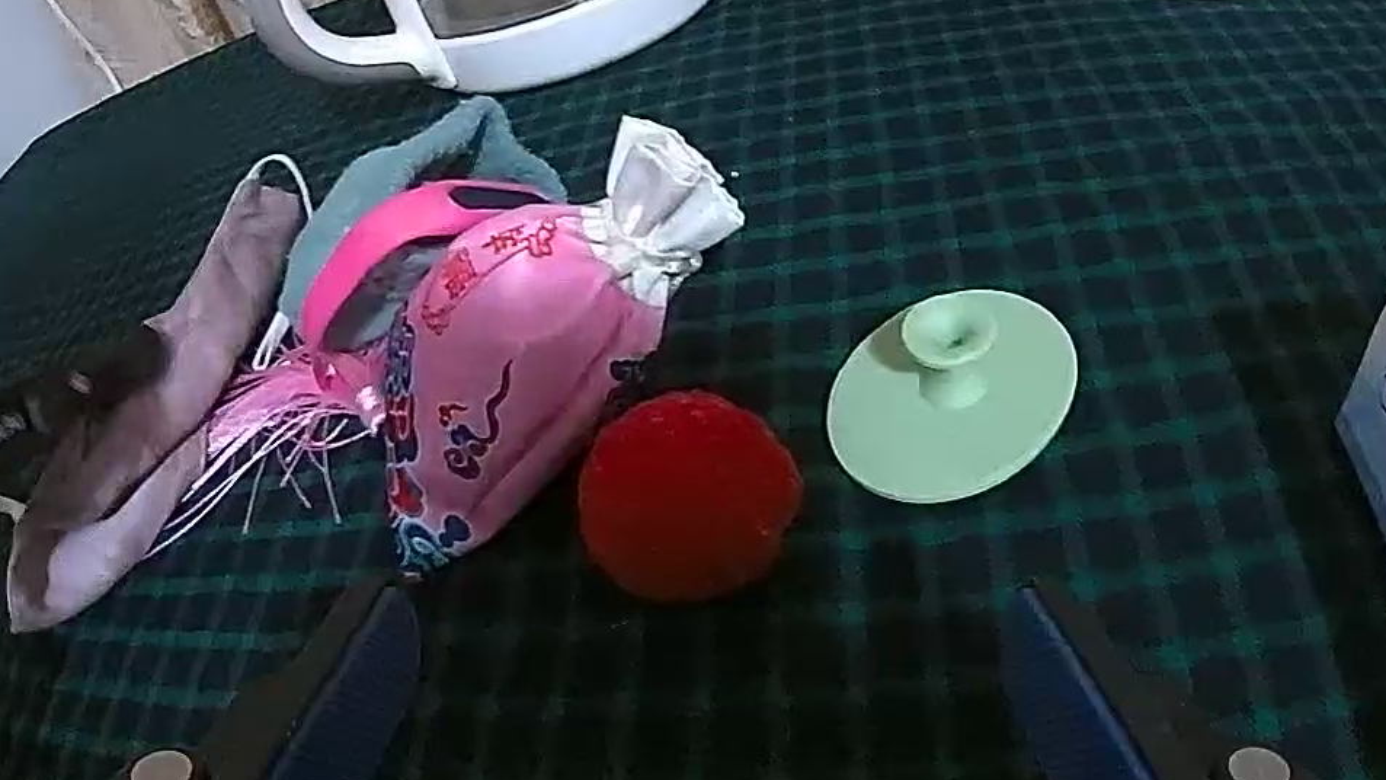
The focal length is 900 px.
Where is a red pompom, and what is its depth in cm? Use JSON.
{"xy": [690, 496], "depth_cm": 16.0}
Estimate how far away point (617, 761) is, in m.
0.152
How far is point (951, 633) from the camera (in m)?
0.154
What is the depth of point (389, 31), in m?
0.473
